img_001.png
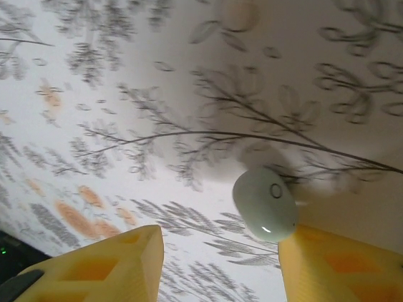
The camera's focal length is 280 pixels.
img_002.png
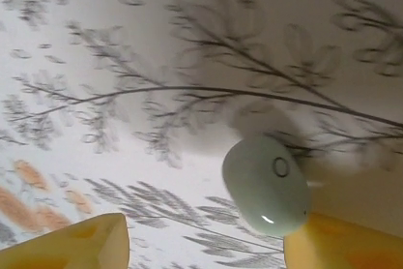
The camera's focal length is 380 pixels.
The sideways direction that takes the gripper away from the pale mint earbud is left.
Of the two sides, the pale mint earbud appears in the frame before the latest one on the right.
